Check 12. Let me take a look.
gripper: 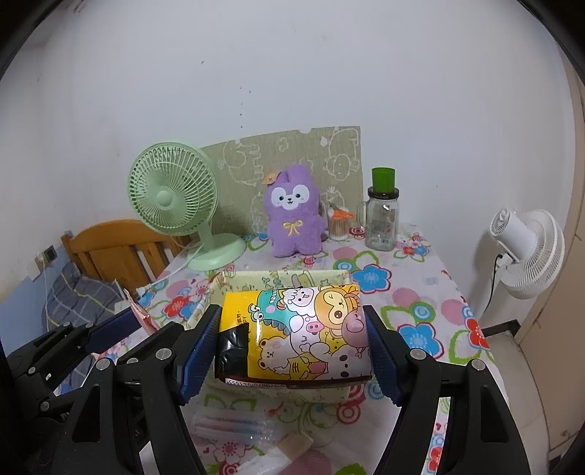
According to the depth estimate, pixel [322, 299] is ten centimetres from the camera.
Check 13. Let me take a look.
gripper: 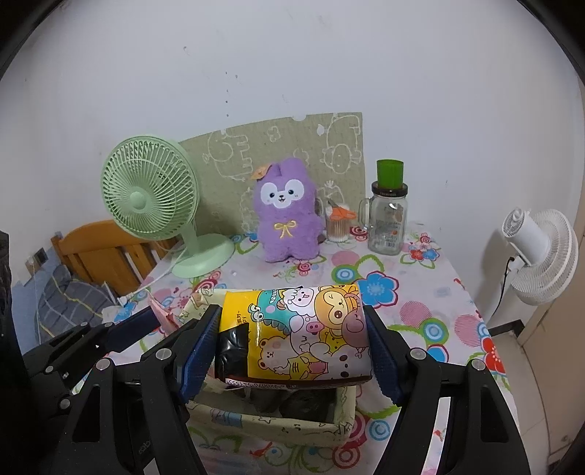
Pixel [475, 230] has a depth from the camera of fifty-one centimetres.
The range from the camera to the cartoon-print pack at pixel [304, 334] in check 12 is ten centimetres.
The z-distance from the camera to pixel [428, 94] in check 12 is forty centimetres.
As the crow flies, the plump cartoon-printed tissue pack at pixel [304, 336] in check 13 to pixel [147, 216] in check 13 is thirty-eight centimetres.
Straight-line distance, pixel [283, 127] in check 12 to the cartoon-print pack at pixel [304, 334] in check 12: fifty-four centimetres.
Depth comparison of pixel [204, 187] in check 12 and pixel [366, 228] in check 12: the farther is pixel [366, 228] in check 12.
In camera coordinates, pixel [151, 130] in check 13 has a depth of forty-six centimetres.
